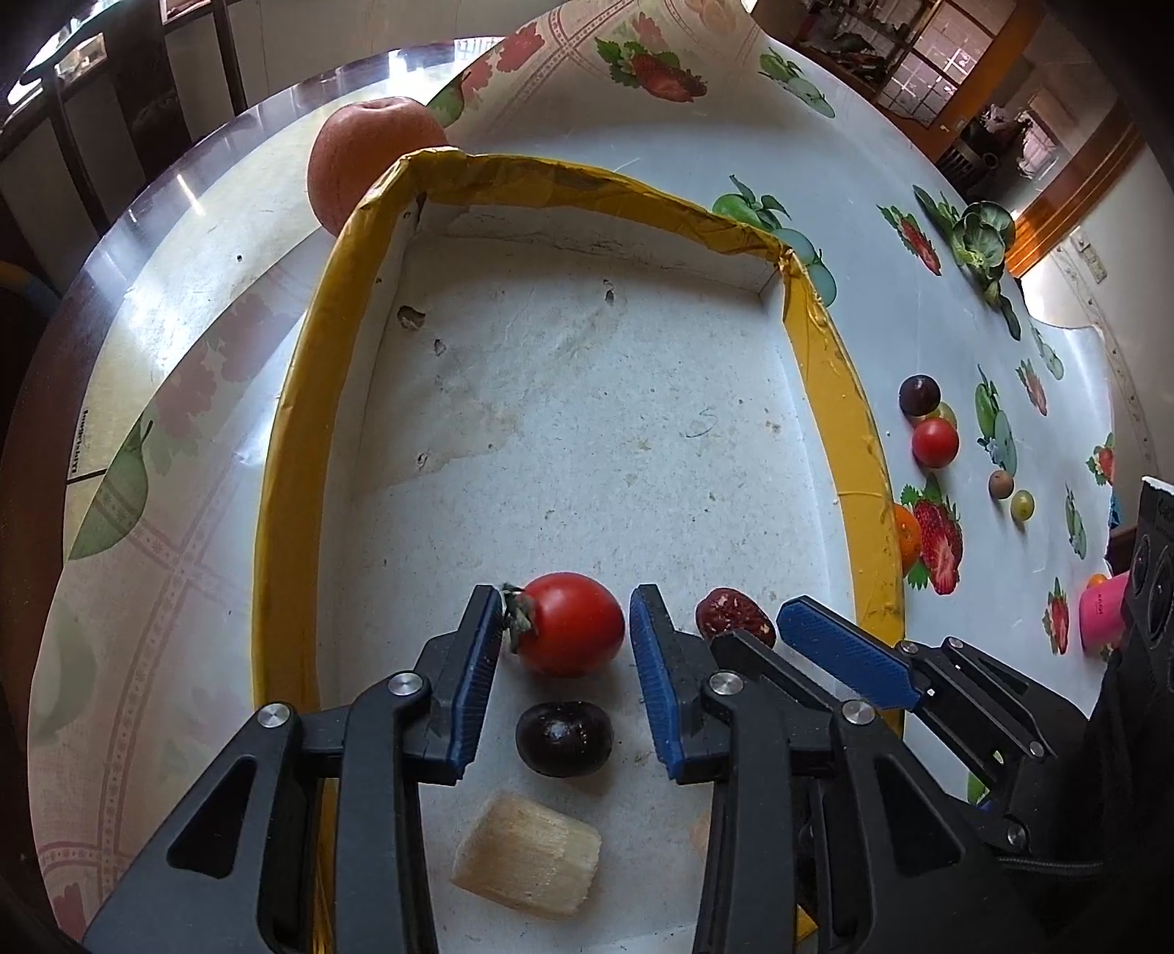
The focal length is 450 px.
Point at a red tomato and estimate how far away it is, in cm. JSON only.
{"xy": [569, 624], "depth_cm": 10.4}
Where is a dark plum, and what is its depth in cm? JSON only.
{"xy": [563, 738], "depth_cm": 10.6}
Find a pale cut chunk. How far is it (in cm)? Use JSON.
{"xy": [525, 856], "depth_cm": 8.3}
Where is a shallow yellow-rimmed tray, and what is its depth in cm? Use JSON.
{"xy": [294, 470], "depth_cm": 9.4}
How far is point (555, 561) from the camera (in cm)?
14.3
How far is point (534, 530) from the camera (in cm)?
14.5
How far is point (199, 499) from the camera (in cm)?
12.3
